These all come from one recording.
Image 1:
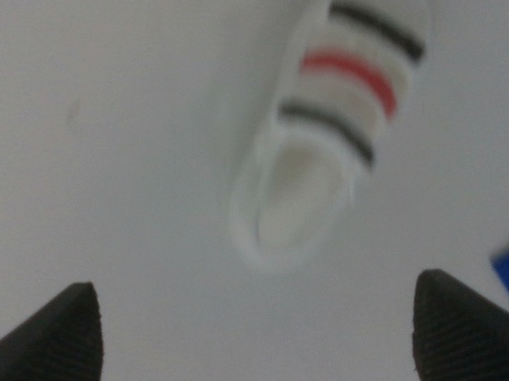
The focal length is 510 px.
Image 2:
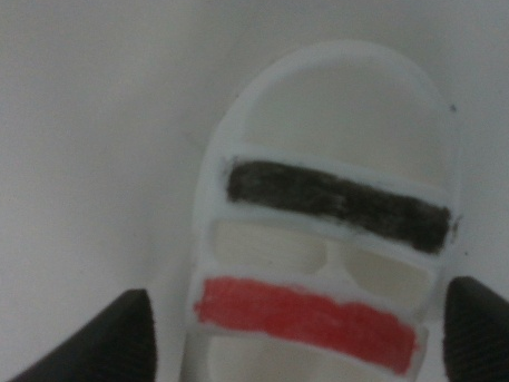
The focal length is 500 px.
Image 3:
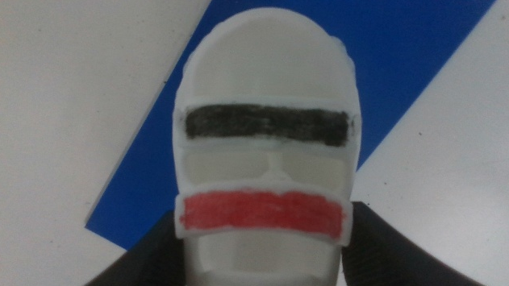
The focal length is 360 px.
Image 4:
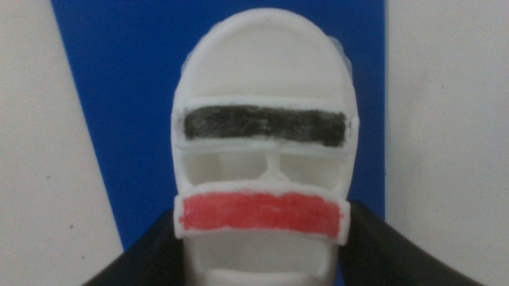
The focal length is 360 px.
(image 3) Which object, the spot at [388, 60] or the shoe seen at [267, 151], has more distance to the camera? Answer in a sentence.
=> It's the spot at [388, 60].
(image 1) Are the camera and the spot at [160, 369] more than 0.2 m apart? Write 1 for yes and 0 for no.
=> 1
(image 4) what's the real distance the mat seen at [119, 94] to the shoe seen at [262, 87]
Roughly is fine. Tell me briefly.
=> About 0.05 m.
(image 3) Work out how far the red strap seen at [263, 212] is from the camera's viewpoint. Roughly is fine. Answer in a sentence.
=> Its depth is about 0.09 m.
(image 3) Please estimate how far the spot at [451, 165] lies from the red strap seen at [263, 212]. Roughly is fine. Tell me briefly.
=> Close to 0.13 m.
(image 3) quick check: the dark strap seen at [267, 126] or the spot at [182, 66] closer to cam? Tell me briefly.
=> The dark strap seen at [267, 126], I think.
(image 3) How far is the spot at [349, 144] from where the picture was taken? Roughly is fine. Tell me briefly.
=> About 0.18 m from the camera.
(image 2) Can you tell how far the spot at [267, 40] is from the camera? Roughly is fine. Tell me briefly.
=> Somewhere near 0.12 m.
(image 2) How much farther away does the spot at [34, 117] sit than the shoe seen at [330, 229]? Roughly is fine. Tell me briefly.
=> Estimated 0.04 m.
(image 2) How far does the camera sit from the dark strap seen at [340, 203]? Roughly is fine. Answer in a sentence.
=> The dark strap seen at [340, 203] sits about 0.09 m away.
